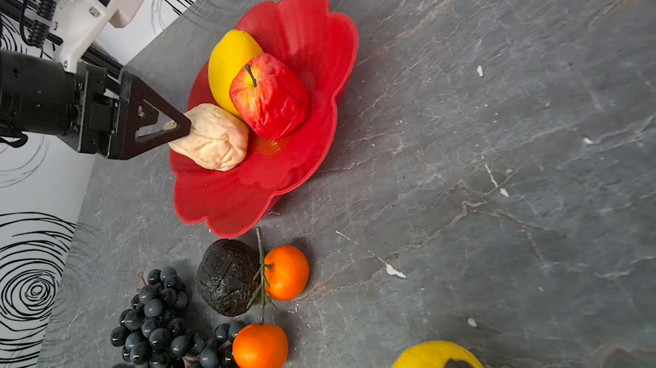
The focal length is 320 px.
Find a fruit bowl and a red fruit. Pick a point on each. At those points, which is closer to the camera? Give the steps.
Fruit bowl: at (307, 35), depth ≈ 34.3 cm
Red fruit: at (268, 95), depth ≈ 29.1 cm
Compare the depths: 29.1 < 34.3
Answer: red fruit
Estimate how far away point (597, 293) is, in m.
0.163
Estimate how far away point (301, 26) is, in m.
0.343
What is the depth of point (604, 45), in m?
0.192
